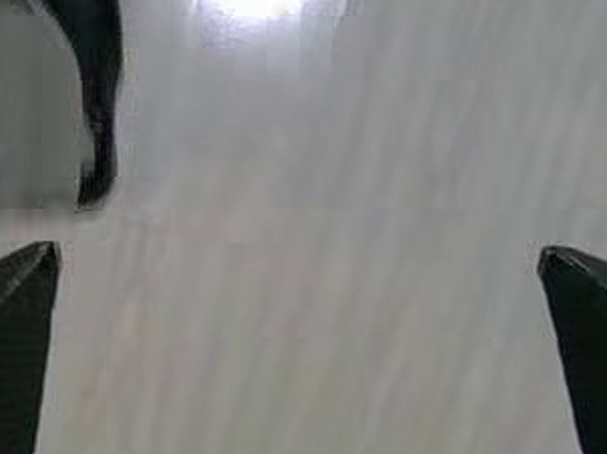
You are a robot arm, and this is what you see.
1. Where along the depth axis is the point at (573,51), counting from the camera?
24.8 inches
2. How much distance separates the camera from the point at (242,400)?
27.8 inches
3. which one is more distant the point at (557,39) or the point at (585,306)
the point at (557,39)
4. Camera-to-point at (567,326) range?
4.4 inches
5. I need to know: is the point at (326,193) over 20 inches from the camera?
yes
6. How far back from the lens is the point at (326,260)?
26.6 inches
